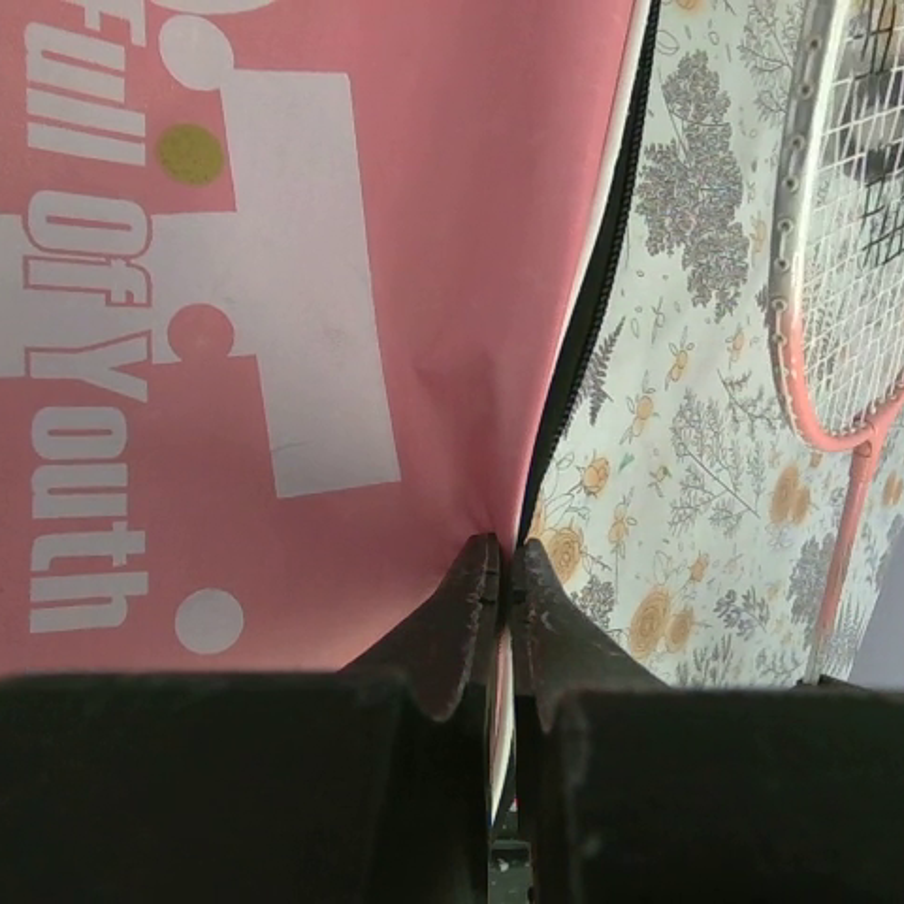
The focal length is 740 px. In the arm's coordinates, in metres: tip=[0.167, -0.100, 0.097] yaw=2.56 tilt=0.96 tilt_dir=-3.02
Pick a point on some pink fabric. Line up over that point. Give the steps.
Pink fabric: at (479, 104)
Spot straight below the gripper: (442, 529)
Gap right in the picture ~ 0.011 m
Gap up in the picture ~ 0.086 m
Picture right, in the arm's axes = (cos(yaw), sin(yaw)) = (cos(2.56), sin(2.56)) = (-0.836, 0.549)
Picture up, in the arm's axes = (-sin(yaw), cos(yaw)) = (-0.549, -0.836)
Move = gap right * picture right + gap up * picture up = 0.011 * (-0.836, 0.549) + 0.086 * (-0.549, -0.836) = (-0.056, -0.066) m
Target = tip + move = (0.167, -0.100) + (-0.056, -0.066) = (0.111, -0.166) m
Distance to move = sqrt((-0.056)**2 + (-0.066)**2) = 0.087 m
Lined up to begin with (within 0.02 m)? 0.087 >= 0.02, so no
